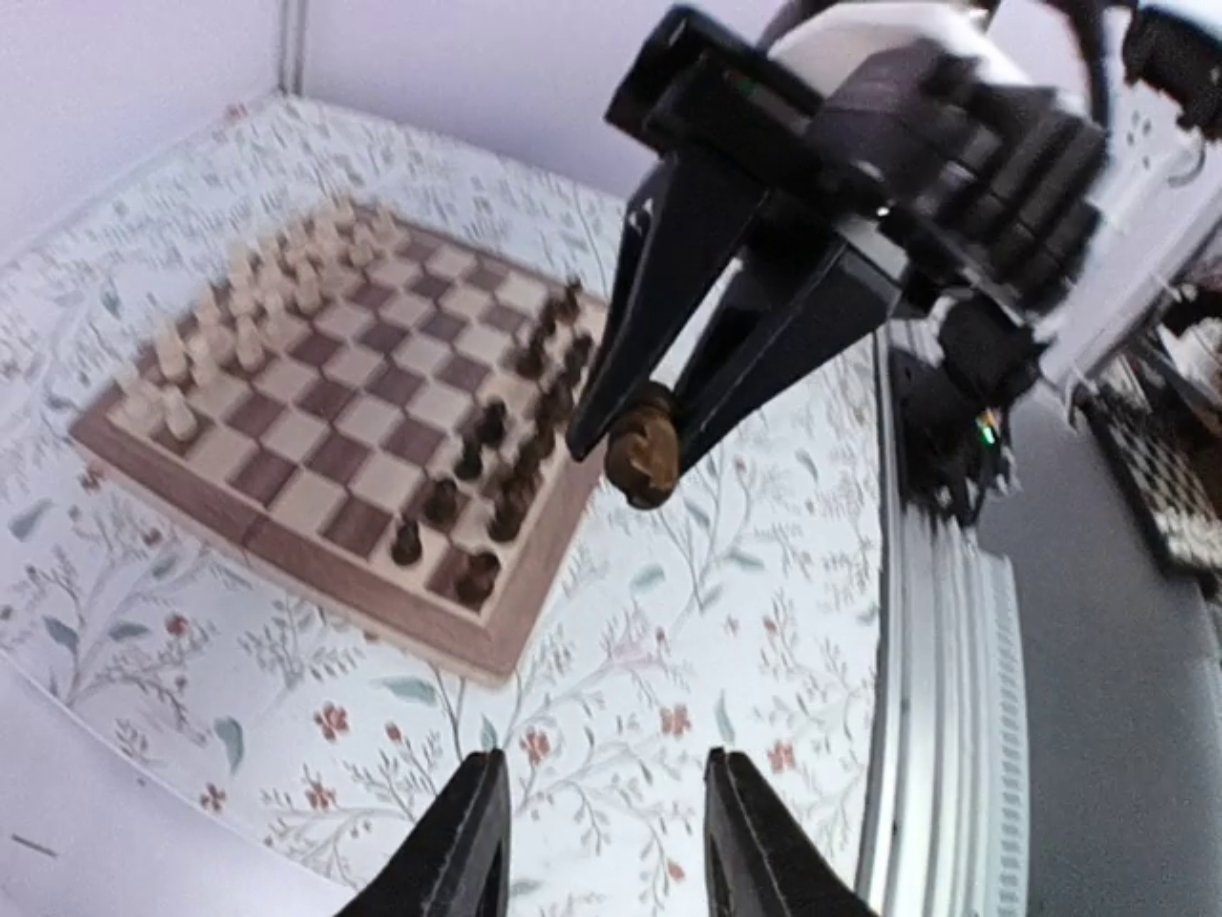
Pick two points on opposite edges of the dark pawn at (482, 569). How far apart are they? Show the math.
Real size ≈ 2.6 cm
Endpoints: (466, 600), (492, 553)
Size in pixels = √((492 − 466)² + (600 − 553)²) = 54 px
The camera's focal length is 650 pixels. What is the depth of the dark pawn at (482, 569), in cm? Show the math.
Distance from the camera = focal length × real size ÷ size in pixels = 650 × 2.6 ÷ 54 = 31.3 cm
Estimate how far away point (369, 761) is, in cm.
25.8
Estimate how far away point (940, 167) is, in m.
0.061
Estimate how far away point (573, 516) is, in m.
0.345
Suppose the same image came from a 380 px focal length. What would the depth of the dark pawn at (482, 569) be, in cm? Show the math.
Distance from the camera = focal length × real size ÷ size in pixels = 380 × 2.6 ÷ 54 = 18.3 cm
